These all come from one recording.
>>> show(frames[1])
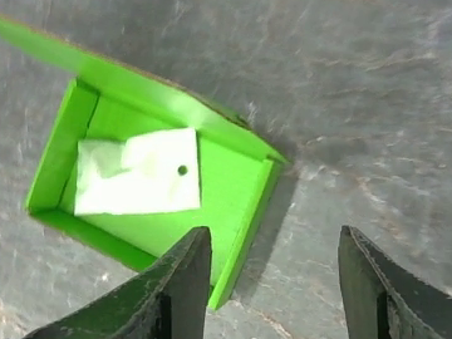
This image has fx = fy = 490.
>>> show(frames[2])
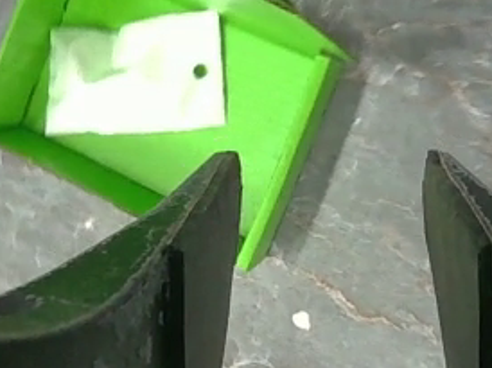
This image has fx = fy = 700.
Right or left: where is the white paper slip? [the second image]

left

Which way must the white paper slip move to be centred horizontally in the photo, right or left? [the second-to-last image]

right

